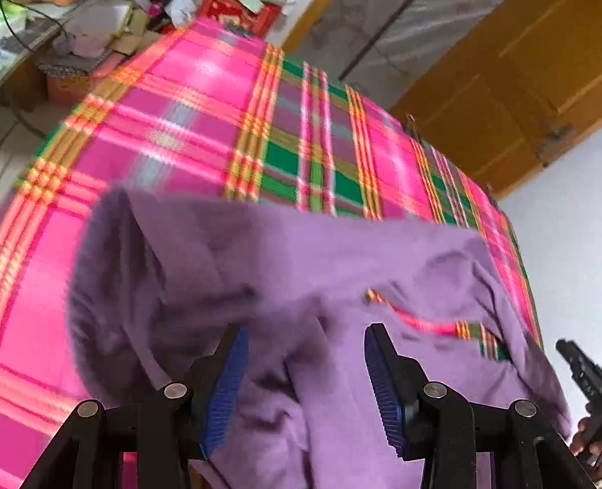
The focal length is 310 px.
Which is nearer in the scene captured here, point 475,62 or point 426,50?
point 475,62

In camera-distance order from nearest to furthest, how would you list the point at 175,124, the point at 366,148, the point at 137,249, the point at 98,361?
1. the point at 98,361
2. the point at 137,249
3. the point at 175,124
4. the point at 366,148

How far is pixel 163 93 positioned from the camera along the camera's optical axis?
24.9cm

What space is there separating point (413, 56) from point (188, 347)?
6.292 ft

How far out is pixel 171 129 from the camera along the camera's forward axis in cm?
23.4

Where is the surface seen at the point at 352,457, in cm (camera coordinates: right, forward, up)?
(3.0, 15.4, -12.9)

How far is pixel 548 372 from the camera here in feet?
1.067

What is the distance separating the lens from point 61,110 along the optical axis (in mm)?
874

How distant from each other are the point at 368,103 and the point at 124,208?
0.431 metres

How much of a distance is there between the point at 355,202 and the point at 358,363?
0.561 feet

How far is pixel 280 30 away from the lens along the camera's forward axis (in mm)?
1157

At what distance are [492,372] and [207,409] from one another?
35.0 cm

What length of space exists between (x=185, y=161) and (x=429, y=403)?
230mm

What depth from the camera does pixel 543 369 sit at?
1.074 ft

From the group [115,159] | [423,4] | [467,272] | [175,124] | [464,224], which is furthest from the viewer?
[423,4]

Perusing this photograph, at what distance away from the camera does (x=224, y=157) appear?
0.824ft

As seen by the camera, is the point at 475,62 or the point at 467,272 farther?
the point at 475,62

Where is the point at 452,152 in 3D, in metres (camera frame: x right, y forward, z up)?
(0.673, 1.229, 0.416)

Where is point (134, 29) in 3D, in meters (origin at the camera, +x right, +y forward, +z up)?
(-0.670, 0.883, 0.857)

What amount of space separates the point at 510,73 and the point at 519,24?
36.6 centimetres

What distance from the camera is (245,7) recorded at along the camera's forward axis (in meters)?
0.842

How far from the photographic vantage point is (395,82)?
167.4 cm
